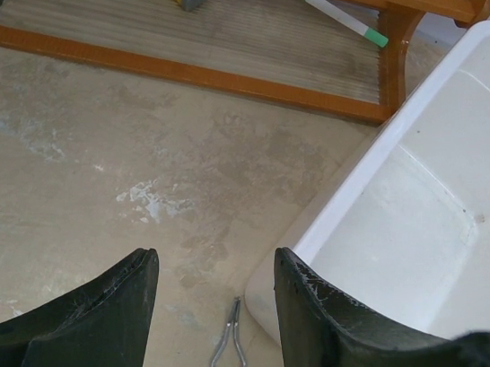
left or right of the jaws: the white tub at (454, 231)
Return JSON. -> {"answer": "right"}
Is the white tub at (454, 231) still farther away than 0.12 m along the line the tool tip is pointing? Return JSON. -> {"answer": true}
